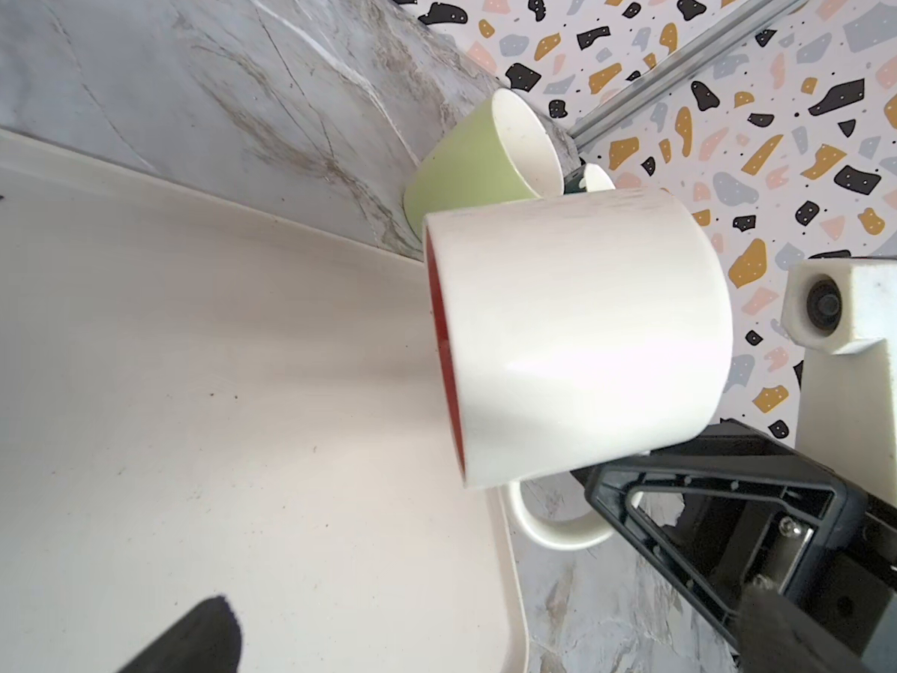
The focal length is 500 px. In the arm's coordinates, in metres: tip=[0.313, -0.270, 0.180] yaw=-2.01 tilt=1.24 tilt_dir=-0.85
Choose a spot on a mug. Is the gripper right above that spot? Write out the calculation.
Mug: pixel (577, 341)
Where the gripper would land: (151, 655)
Error right in the picture ≈ 0.018 m
Error up in the picture ≈ 0.060 m
Picture right, in the arm's axes = (cos(yaw), sin(yaw)) = (cos(-2.01), sin(-2.01)) = (-0.425, -0.905)
Picture up, in the arm's axes = (-sin(yaw), cos(yaw)) = (0.905, -0.425)
Move = error right × picture right + error up × picture up = 0.018 × (-0.425, -0.905) + 0.060 × (0.905, -0.425) = (0.047, -0.042) m
Goal = tip + move = (0.313, -0.270) + (0.047, -0.042) = (0.360, -0.312) m
Length of the move = √(0.047² + (-0.042)²) = 0.063 m
Lined up (within 0.02 m)? 0.063 ≥ 0.02, so no
